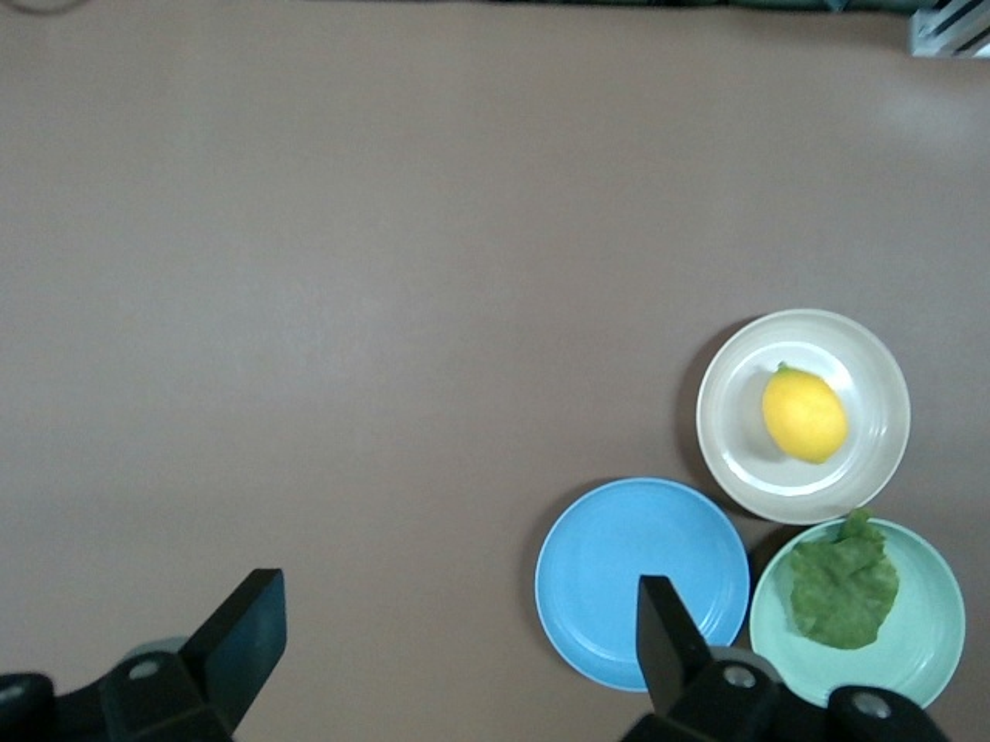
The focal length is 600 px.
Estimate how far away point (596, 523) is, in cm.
57.0
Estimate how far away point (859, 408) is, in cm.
56.2
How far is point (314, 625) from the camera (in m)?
0.58
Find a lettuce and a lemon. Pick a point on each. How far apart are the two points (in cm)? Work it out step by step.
Lettuce: pixel (846, 583), depth ≈ 55.5 cm
Lemon: pixel (806, 421), depth ≈ 50.6 cm
Difference across the image ≈ 16.8 cm
Depth difference = 55.5 − 50.6 = 4.9 cm
Total distance = √(difference across the image² + depth difference²) = √(16.8² + 4.9²) = 17.5 cm
